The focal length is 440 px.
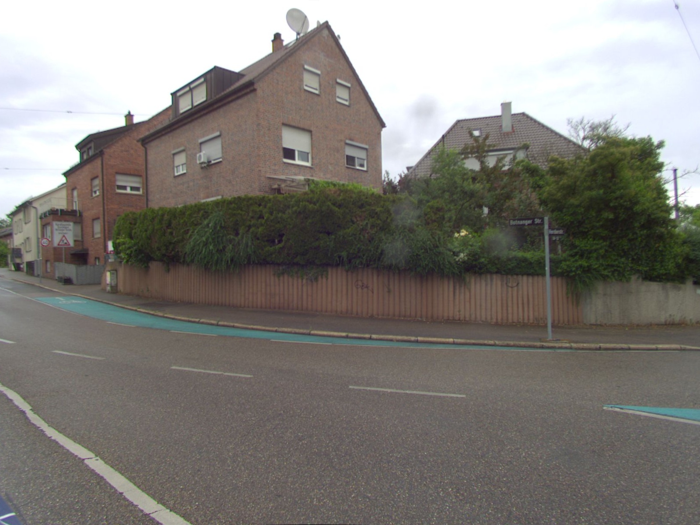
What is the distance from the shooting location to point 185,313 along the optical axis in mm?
14778

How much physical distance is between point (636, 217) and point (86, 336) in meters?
15.9

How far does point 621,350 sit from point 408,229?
640 cm

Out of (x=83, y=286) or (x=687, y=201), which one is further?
(x=83, y=286)

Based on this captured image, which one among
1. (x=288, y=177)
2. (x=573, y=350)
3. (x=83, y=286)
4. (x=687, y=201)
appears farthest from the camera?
(x=83, y=286)

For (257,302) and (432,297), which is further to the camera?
(257,302)

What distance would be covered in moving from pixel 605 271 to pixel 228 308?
12.9m

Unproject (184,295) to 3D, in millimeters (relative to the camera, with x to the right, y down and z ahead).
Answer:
(-6687, 1294, 17197)

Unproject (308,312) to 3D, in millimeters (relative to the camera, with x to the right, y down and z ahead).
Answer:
(-1436, 1665, 14945)

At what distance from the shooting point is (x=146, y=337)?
9983 millimetres

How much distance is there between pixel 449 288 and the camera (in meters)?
14.5

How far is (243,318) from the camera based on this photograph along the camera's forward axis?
43.9ft

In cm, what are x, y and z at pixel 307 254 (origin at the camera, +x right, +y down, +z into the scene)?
(-145, -26, 1471)

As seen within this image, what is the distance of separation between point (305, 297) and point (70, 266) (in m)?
25.3

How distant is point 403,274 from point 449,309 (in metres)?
1.84

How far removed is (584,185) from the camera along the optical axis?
566 inches

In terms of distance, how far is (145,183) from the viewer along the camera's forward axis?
964 inches

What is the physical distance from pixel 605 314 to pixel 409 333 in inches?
310

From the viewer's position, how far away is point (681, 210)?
14.5m

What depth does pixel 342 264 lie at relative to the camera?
14.8 metres

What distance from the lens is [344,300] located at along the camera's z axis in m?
14.8

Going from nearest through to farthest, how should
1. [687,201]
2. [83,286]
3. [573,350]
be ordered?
[573,350] < [687,201] < [83,286]

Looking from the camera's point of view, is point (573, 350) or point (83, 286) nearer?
point (573, 350)
